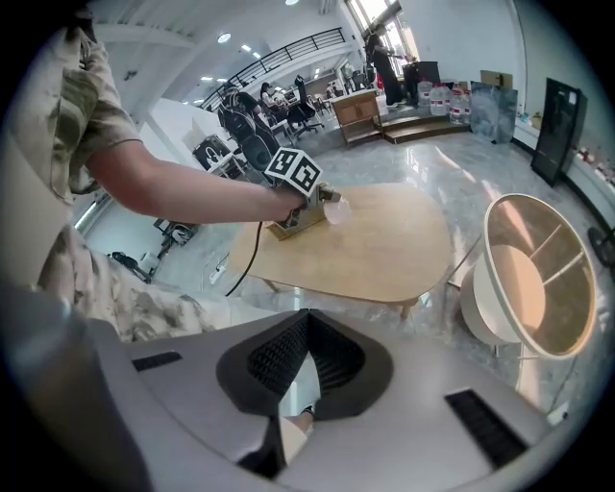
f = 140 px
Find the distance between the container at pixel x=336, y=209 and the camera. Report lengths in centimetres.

41.1 cm

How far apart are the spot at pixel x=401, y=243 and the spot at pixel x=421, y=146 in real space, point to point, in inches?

79.3 in

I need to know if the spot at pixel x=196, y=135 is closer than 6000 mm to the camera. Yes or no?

Yes

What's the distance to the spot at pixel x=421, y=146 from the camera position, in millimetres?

1458 mm

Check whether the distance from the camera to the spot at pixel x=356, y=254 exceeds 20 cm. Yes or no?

Yes

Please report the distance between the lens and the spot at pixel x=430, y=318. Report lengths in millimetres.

579 mm

